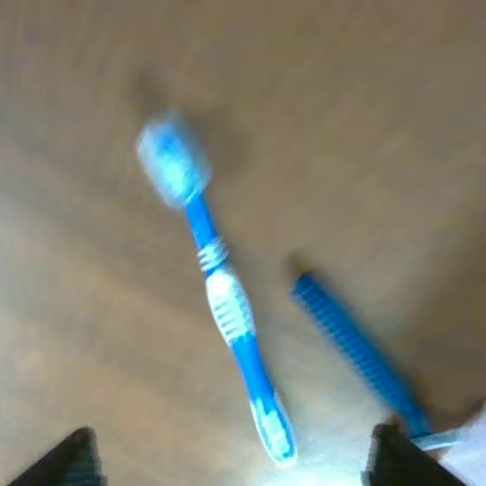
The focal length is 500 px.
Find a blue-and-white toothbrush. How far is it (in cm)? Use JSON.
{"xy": [174, 160], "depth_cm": 22.3}
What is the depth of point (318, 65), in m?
0.22
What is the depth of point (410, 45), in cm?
22.0
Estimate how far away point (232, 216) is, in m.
0.24
